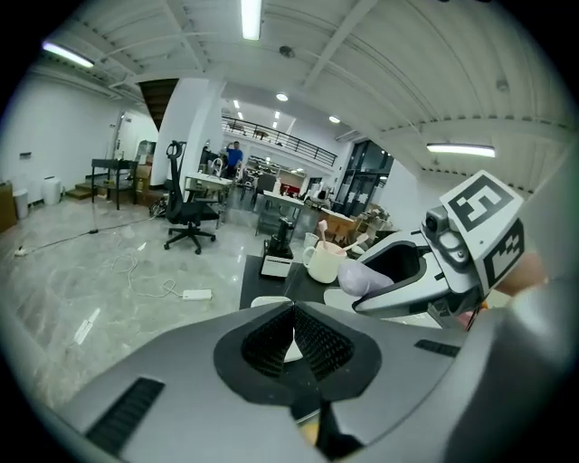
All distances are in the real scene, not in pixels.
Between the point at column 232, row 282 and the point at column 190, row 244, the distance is 0.82 m.
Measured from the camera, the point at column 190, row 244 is 1.48 m away.
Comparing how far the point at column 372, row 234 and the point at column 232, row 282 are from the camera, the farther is the point at column 372, row 234.
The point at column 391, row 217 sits 3.83 m from the camera.
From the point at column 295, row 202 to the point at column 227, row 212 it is 1.32 m.
